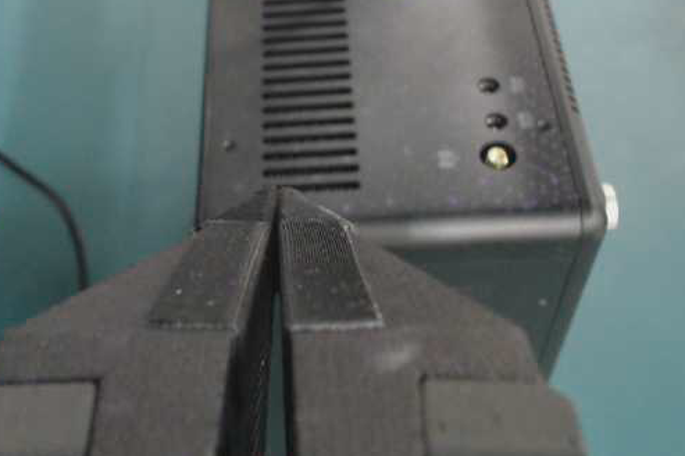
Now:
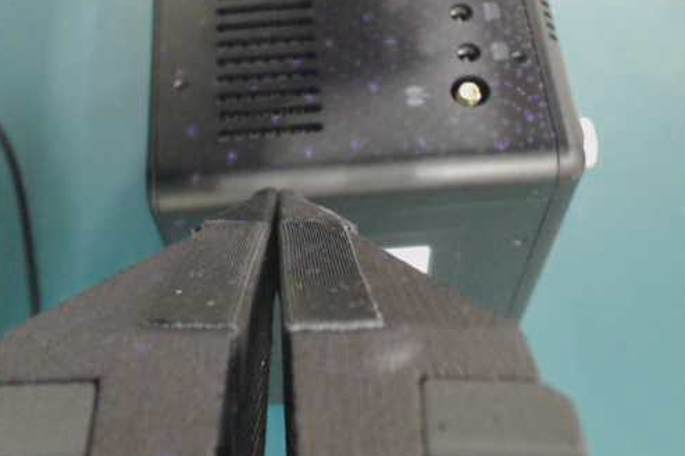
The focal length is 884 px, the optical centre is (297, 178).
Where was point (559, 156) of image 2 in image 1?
[582, 216]
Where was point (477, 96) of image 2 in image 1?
[504, 160]
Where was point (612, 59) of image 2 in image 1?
[632, 148]
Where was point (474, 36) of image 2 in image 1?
[501, 107]
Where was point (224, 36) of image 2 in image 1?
[269, 104]
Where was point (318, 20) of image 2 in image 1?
[357, 90]
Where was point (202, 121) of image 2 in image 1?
[247, 178]
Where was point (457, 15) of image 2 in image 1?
[486, 88]
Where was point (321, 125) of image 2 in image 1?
[358, 184]
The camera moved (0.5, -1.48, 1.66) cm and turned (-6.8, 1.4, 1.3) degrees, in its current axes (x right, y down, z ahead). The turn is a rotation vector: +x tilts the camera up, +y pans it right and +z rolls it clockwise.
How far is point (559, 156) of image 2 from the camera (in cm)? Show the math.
Same point in image 1: (582, 216)
Lens distortion: small
Without the rotation = (582, 216) rotated by (6.8, -1.4, -1.3) degrees = (559, 105)
Shift in y = 105 - 156 = -51 px
Pixels from centre = 105 - 178 = -73 px
Depth = (focal length · move down - pixels from centre · move ahead) / shift = (884 · (-1.48) - (-73) · 1.66) / (-51) = (-1308.32 - (-121.18)) / (-51) = -1187.14 / (-51) = 23.3 cm
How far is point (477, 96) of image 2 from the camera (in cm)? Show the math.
Same point in image 1: (504, 160)
Lens distortion: small
Without the rotation = (504, 160) rotated by (6.8, -1.4, -1.3) degrees = (482, 50)
Shift in y = 50 - 96 = -46 px
Pixels from centre = 50 - 178 = -128 px
Depth = (focal length · move down - pixels from centre · move ahead) / shift = (884 · (-1.48) - (-128) · 1.66) / (-46) = (-1308.32 - (-212.48)) / (-46) = -1095.84 / (-46) = 23.8 cm
